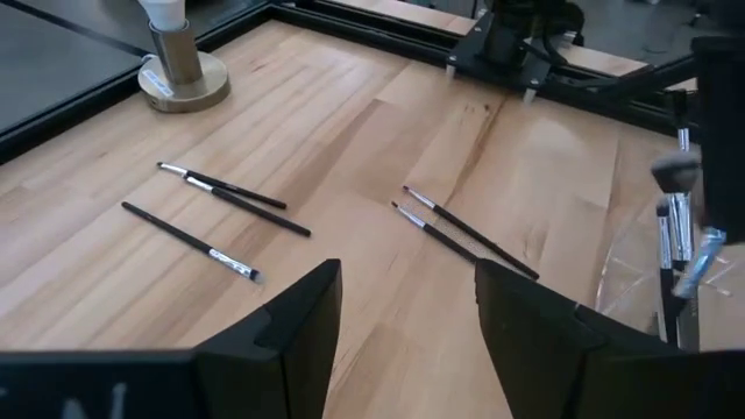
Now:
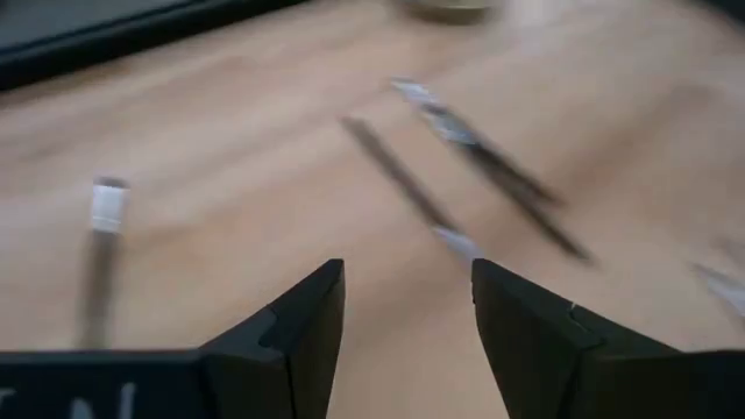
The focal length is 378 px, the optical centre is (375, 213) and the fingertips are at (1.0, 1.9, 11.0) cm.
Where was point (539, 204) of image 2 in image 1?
[275, 212]
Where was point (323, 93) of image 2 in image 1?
[96, 193]
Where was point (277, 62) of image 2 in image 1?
[51, 181]
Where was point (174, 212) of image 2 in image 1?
out of view
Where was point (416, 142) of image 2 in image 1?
[182, 201]
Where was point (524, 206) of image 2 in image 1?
[266, 217]
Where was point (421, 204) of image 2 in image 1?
[191, 241]
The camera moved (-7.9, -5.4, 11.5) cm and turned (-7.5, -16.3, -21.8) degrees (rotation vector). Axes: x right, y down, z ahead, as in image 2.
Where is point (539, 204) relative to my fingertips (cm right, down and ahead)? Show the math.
Match in image 1: (275, 212)
Lens distortion: small
With the camera's turn undone = (275, 212) rotated by (7.5, 16.3, 21.8) degrees = (398, 147)
Shift in x = 398 - 539 = -141 px
Pixels from centre = 398 - 375 = 23 px
Depth = (focal length * move right - pixels from centre * move ahead) / shift = (378 * (-7.9) - 23 * 11.5) / (-141) = (-2986.2 - 264.5) / (-141) = -3250.7 / (-141) = 23.1 cm
Right of the camera = (x - centre x) * depth / focal length = (539 - 375) * 23.1 / 378 = 10.0 cm
Down from the camera = (y - centre y) * depth / focal length = (204 - 213) * 23.1 / 378 = -0.6 cm
From the fingertips = (right, down, depth) - fingertips = (10.0, -0.6, 23.1) - (1.0, 1.9, 11.0) = (9.0, -2.5, 12.1) cm
Between the fingers? no
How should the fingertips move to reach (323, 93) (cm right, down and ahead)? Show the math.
Match in image 1: (96, 193)
Lens distortion: small
With the camera's turn undone = (96, 193) rotated by (7.5, 16.3, 21.8) degrees = (261, 77)
Shift in x = 261 - 323 = -62 px
Pixels from centre = 261 - 375 = -114 px
Depth = (focal length * move right - pixels from centre * move ahead) / shift = (378 * (-7.9) - (-114) * 11.5) / (-62) = (-2986.2 - (-1311)) / (-62) = -1675.2 / (-62) = 27.0 cm
Right of the camera = (x - centre x) * depth / focal length = (323 - 375) * 27.0 / 378 = -3.7 cm
Down from the camera = (y - centre y) * depth / focal length = (93 - 213) * 27.0 / 378 = -8.6 cm
From the fingertips = (right, down, depth) - fingertips = (-3.7, -8.6, 27.0) - (1.0, 1.9, 11.0) = (-4.7, -10.5, 16.0) cm
Between the fingers? no
